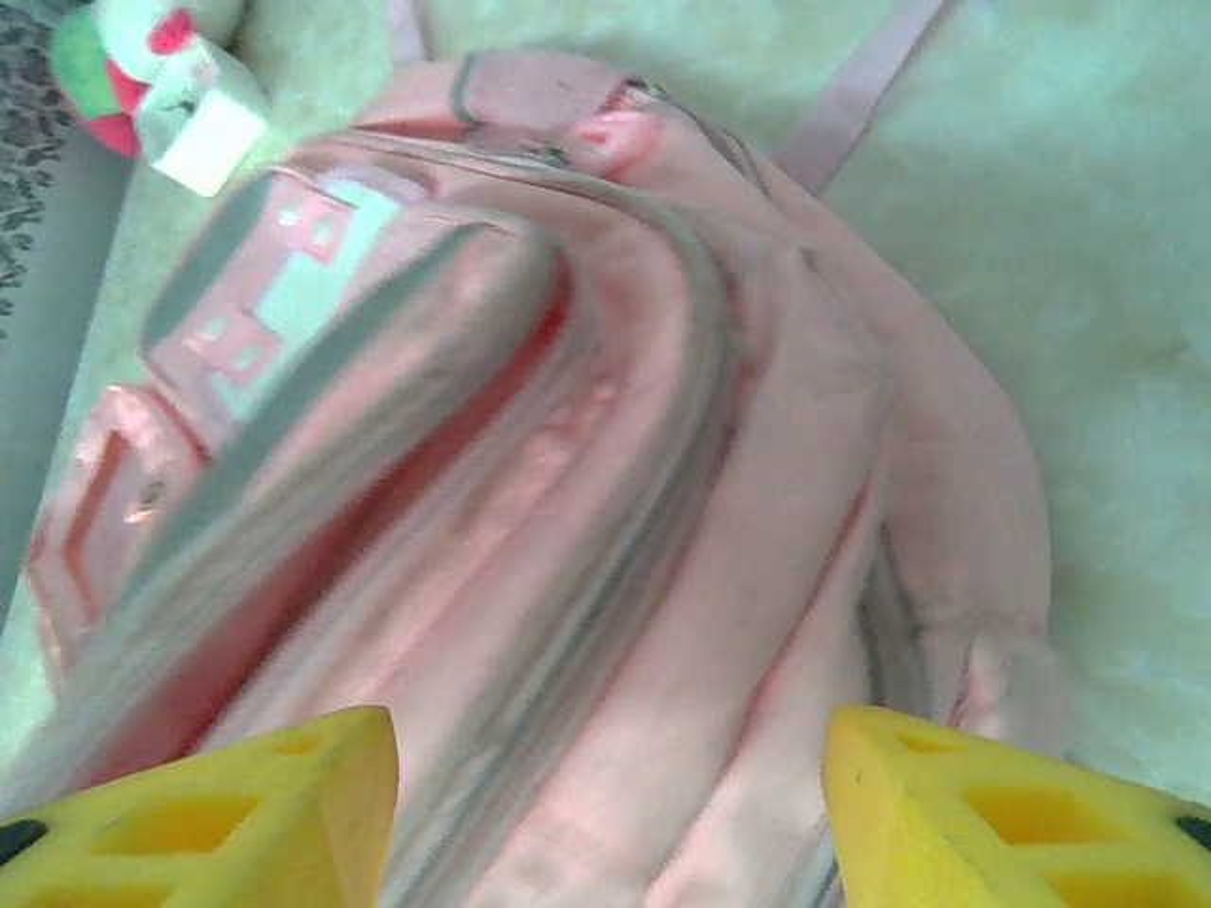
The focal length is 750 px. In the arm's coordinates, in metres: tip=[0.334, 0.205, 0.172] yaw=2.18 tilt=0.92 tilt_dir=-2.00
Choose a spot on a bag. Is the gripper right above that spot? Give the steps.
Bag: pixel (540, 436)
Spot straight below the gripper: (790, 724)
Offset right in the picture ≈ -0.040 m
Offset up in the picture ≈ 0.058 m
Picture right, in the arm's axes = (cos(yaw), sin(yaw)) = (cos(2.18), sin(2.18)) = (-0.572, 0.820)
Picture up, in the arm's axes = (-sin(yaw), cos(yaw)) = (-0.820, -0.572)
Move = offset right × picture right + offset up × picture up = -0.040 × (-0.572, 0.820) + 0.058 × (-0.820, -0.572) = (-0.025, -0.066) m
Target = tip + move = (0.334, 0.205) + (-0.025, -0.066) = (0.309, 0.139) m
Length of the move = √((-0.025)² + (-0.066)²) = 0.071 m
Lined up (within 0.02 m)? 0.071 ≥ 0.02, so no
